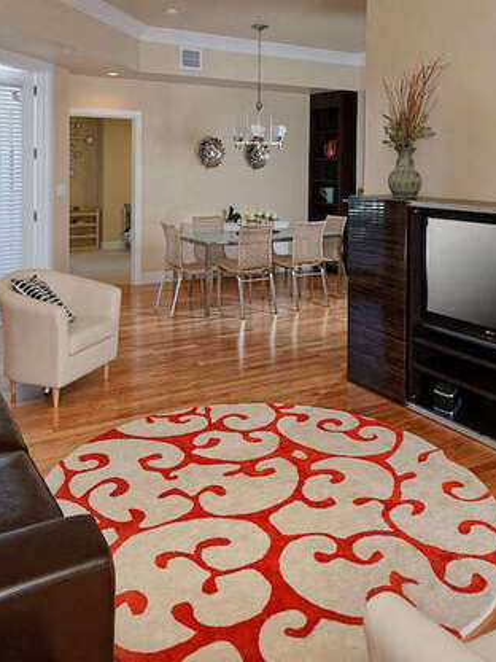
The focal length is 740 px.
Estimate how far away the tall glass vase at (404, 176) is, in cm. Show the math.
Edge pixels: (404, 147), (404, 199)
Actual size: about 31.5 cm
Size in pixels = 199 - 147 = 52 px
Depth = focal length * actual size / size in pixels = 740 * 31.5 / 52 = 448.3 cm
